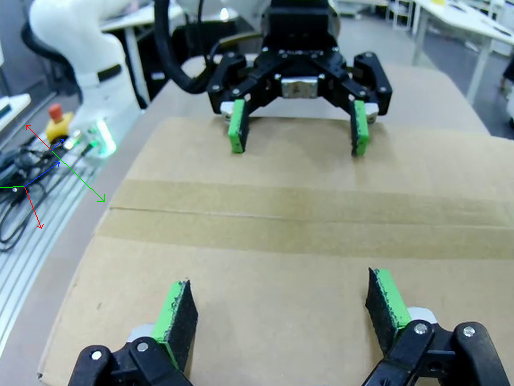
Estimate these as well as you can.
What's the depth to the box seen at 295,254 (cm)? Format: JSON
{"answer_cm": 17.3}
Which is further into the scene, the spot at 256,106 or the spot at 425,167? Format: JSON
{"answer": "spot at 256,106"}
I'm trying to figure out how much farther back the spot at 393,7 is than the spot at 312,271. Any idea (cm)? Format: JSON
{"answer_cm": 361.8}
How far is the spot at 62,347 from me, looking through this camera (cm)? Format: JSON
{"answer_cm": 13.4}
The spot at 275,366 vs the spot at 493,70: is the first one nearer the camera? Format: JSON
{"answer": true}
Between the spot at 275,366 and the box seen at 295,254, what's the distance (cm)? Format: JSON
{"answer_cm": 6.4}
